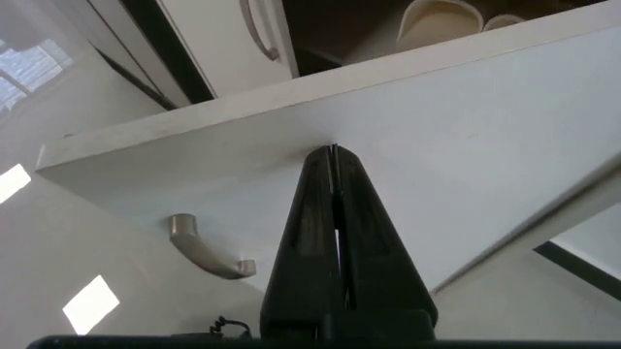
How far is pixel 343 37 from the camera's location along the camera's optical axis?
449mm

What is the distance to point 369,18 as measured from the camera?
1.476ft

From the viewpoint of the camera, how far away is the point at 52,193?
1183mm

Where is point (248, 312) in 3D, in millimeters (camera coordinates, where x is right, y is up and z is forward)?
(-163, -381, 869)

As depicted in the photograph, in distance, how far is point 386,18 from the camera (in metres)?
0.440

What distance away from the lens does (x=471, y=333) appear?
0.775 m

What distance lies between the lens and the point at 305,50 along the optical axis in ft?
1.494

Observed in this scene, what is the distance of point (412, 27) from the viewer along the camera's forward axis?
406 mm

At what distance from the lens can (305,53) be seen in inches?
17.96
